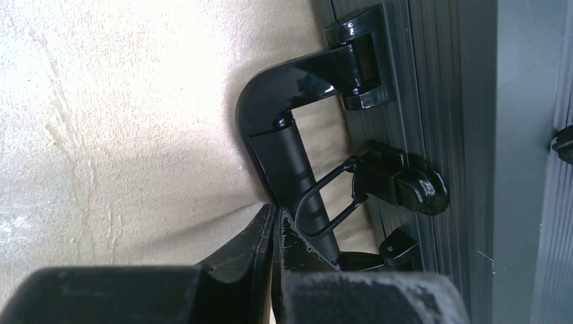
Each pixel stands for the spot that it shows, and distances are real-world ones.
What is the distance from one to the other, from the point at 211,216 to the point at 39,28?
102 millimetres

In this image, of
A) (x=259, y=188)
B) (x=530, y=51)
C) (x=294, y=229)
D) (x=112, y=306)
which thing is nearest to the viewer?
(x=112, y=306)

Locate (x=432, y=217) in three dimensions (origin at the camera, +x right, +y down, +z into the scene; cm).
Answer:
(6.7, 2.5, 13.7)

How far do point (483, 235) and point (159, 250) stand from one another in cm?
14.6

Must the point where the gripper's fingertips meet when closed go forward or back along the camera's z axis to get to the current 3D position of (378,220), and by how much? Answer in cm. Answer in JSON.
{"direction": "forward", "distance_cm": 3.8}

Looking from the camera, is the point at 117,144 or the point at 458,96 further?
the point at 117,144

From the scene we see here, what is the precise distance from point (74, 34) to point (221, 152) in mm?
73

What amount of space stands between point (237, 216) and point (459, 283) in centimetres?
11.9

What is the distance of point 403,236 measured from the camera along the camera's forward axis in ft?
0.54

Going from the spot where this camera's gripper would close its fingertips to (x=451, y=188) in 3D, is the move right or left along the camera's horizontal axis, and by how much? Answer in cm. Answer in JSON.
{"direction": "right", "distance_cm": 7.4}

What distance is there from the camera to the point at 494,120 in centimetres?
9.0

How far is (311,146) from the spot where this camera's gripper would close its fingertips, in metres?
0.04

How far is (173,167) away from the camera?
5.35 inches

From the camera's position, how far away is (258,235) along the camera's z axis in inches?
3.92

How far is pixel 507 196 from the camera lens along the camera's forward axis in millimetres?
102

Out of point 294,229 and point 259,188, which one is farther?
point 259,188

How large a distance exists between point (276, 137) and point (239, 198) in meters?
0.04

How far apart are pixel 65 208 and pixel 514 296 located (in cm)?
19.8

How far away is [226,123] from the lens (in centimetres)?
14.2

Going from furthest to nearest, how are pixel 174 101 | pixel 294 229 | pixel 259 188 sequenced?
pixel 259 188, pixel 174 101, pixel 294 229

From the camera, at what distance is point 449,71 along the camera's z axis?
9.5 centimetres

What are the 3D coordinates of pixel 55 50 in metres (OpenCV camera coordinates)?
(-0.085, -0.041, 0.105)

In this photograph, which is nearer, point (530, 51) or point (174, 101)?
point (530, 51)

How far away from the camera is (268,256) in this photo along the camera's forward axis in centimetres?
8.9

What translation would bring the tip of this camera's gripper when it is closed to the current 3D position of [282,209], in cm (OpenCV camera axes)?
(0.4, -0.3, -1.4)

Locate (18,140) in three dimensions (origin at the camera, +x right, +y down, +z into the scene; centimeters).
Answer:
(-10.0, -0.9, 10.7)

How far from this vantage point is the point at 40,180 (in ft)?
0.37
